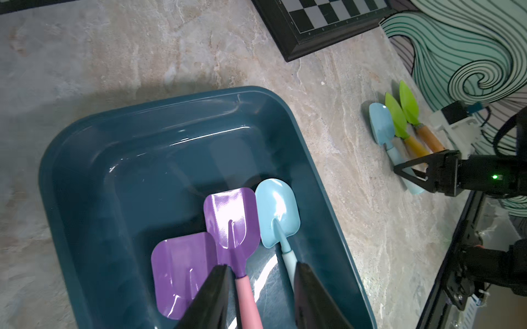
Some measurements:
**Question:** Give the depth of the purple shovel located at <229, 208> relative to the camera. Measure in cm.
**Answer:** 22.3 centimetres.

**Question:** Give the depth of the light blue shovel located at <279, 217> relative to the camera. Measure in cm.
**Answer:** 25.8 centimetres.

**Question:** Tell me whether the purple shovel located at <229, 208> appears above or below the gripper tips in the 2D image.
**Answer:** Above.

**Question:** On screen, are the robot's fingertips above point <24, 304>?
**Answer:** Yes.

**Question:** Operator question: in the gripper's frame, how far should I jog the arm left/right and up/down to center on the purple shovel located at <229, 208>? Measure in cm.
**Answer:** 3.8 centimetres to the left, 5.5 centimetres down.

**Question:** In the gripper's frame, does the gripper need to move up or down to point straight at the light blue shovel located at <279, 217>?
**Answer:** Down.

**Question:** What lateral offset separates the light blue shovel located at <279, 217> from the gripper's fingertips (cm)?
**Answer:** 2.6 centimetres to the right.

